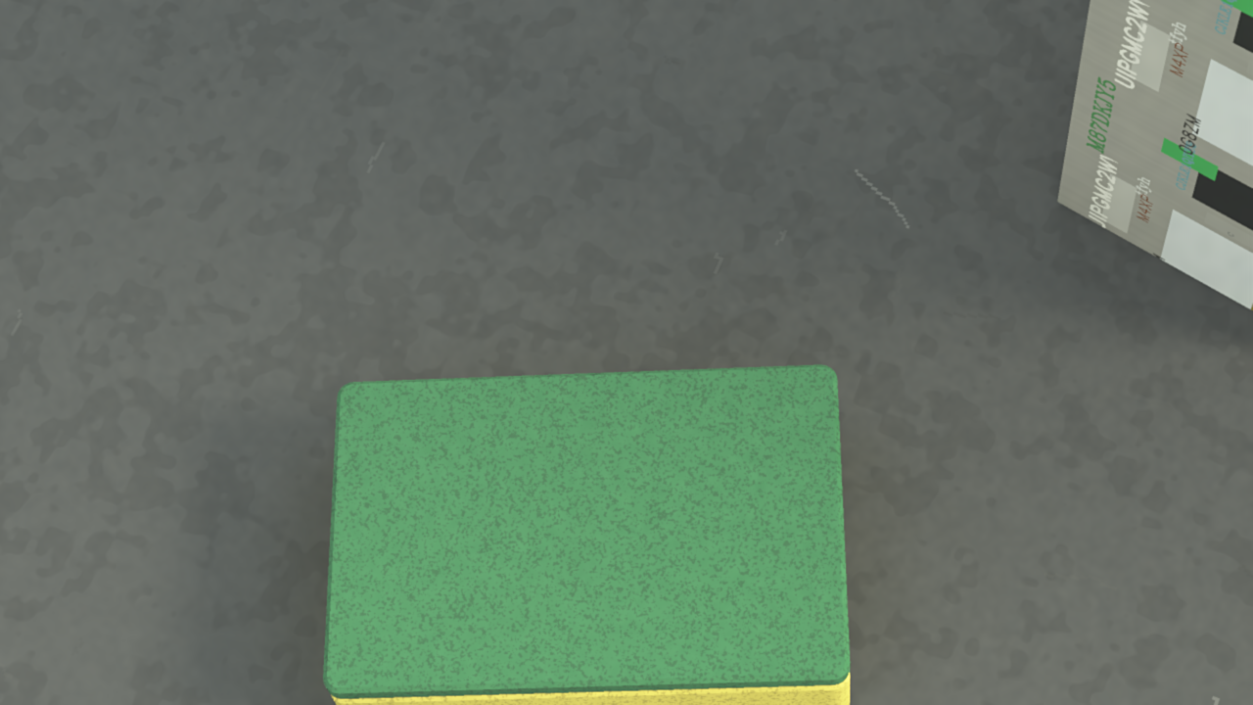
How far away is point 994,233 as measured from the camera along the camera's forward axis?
0.584m

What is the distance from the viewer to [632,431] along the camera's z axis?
1.763 feet

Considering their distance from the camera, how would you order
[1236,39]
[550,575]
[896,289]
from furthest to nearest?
1. [896,289]
2. [550,575]
3. [1236,39]

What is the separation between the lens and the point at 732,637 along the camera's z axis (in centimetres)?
51.6

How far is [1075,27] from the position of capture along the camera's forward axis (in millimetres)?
607

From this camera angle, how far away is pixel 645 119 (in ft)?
1.985

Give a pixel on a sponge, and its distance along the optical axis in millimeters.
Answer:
[589,540], 527 millimeters

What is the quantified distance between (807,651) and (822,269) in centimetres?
10.8

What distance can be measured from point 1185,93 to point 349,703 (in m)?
0.217

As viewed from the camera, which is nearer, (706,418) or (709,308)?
(706,418)

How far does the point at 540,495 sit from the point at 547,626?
30 mm

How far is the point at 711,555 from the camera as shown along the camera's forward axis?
0.524m

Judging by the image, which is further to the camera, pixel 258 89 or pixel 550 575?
pixel 258 89

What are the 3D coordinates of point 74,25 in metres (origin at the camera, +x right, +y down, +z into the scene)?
(-0.140, -0.083, 0.630)

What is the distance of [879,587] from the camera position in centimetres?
54.9

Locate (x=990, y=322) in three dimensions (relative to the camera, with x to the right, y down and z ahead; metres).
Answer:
(0.084, -0.007, 0.575)

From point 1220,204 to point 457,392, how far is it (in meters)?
0.172

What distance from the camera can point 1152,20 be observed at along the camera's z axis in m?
0.500
